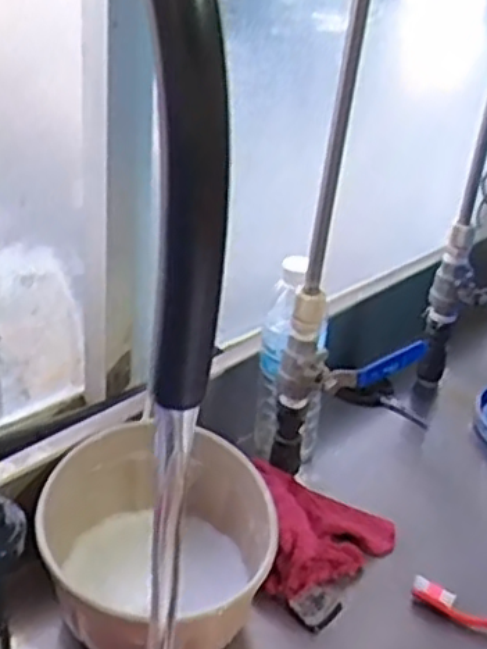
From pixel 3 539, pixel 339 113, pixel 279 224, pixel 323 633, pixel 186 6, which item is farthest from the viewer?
pixel 279 224

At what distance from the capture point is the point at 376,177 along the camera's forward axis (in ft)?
3.670

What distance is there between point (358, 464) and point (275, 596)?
192mm

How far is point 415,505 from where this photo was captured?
2.551ft

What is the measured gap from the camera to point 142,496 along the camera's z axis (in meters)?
0.679

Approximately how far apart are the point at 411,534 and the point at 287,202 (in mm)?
355

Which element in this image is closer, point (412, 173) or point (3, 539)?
point (3, 539)

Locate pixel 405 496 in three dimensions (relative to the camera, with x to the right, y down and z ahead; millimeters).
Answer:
(151, 160, 784)

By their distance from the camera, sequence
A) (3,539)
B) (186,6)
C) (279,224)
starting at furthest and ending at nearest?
1. (279,224)
2. (3,539)
3. (186,6)

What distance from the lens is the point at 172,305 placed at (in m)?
0.244

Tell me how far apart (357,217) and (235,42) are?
1.536 feet

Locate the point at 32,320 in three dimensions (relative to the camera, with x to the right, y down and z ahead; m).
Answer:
(-0.195, -0.004, 0.733)

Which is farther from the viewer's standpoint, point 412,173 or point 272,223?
point 412,173

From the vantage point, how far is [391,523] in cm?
74.3

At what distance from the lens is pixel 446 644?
0.654 meters

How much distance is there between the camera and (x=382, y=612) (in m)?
0.673

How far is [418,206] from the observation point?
3.675ft

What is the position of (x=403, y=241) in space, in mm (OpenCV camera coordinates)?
(232, -123, 1190)

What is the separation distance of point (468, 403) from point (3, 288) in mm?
502

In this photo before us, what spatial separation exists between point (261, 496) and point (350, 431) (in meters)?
0.248

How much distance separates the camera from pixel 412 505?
77.8cm

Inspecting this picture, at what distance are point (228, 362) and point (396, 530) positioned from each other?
0.690 ft

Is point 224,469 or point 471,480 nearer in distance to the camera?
point 224,469
